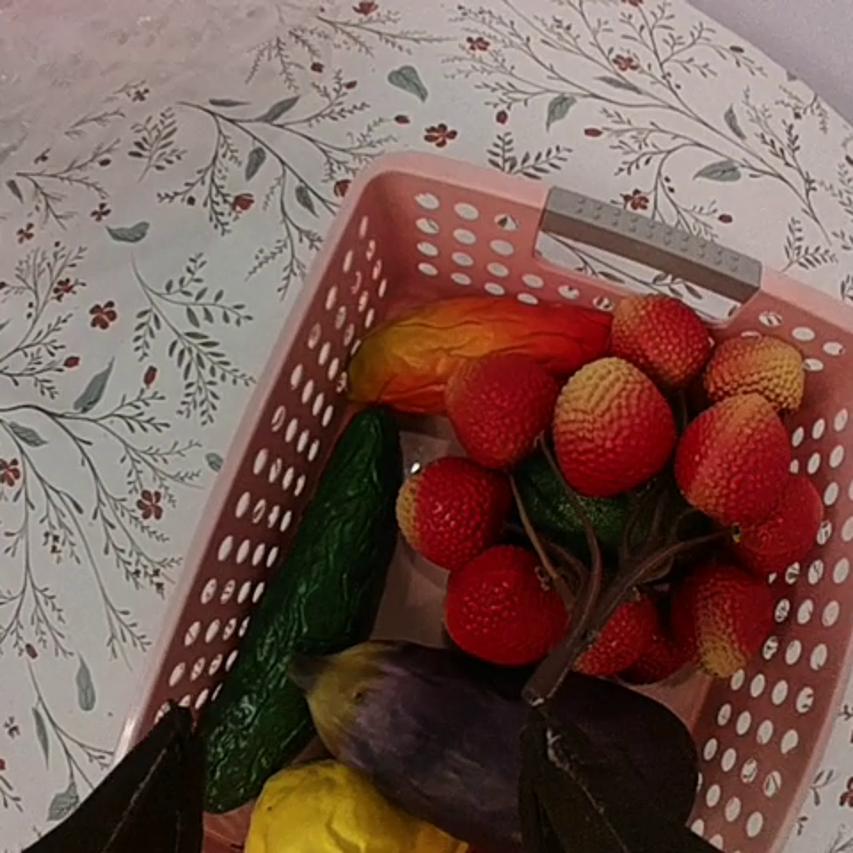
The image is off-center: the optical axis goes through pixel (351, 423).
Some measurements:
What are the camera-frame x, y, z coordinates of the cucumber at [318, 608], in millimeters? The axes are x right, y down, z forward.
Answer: (-11, 65, 204)
